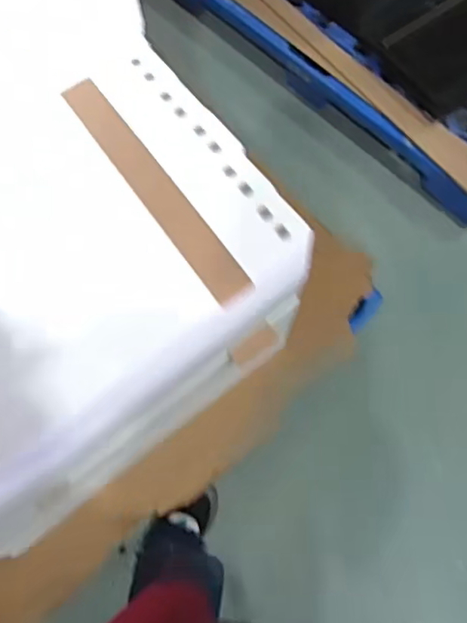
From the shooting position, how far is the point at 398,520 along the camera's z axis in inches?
46.80

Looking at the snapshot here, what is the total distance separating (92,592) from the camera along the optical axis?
1.132m

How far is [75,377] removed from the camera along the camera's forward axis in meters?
0.655

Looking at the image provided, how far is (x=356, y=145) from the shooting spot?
1.479m

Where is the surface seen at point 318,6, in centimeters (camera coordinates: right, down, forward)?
(21.8, -78.3, 141.9)

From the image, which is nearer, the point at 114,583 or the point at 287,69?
the point at 114,583

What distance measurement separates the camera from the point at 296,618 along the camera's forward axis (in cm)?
115.2

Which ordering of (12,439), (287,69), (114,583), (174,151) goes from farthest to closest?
(287,69) > (114,583) > (174,151) > (12,439)

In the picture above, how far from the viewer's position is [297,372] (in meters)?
1.136

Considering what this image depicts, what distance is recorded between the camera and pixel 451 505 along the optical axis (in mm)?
1197

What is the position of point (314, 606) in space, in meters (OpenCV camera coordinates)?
(0.150, 0.534, 1.156)

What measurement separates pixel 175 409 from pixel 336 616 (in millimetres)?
538

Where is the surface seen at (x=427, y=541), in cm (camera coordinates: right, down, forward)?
(37.4, 43.5, 118.4)

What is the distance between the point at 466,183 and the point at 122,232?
36.34 inches

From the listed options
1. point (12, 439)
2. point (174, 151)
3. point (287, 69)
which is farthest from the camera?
point (287, 69)

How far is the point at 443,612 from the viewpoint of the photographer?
1.150 metres

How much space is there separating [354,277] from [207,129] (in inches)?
20.10

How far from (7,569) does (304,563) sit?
52.7cm

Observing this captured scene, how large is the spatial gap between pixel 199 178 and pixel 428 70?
89.2 cm

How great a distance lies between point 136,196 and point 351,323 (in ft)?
1.965

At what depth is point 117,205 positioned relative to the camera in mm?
707

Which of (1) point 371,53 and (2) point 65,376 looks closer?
(2) point 65,376

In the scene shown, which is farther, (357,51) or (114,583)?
(357,51)
